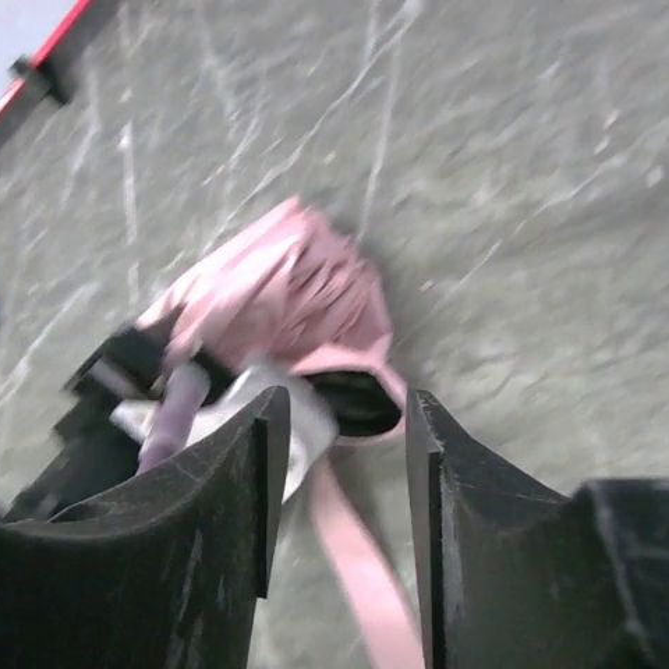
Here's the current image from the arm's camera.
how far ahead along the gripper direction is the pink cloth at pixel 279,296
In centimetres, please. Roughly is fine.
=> It's 12 centimetres.
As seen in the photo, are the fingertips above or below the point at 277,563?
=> In the photo, the fingertips are above the point at 277,563.
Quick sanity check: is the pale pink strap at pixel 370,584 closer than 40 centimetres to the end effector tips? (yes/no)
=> Yes.
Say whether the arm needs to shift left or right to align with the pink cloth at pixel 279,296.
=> Left, judging by the image.
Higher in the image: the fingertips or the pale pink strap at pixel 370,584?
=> The fingertips are higher in the image.
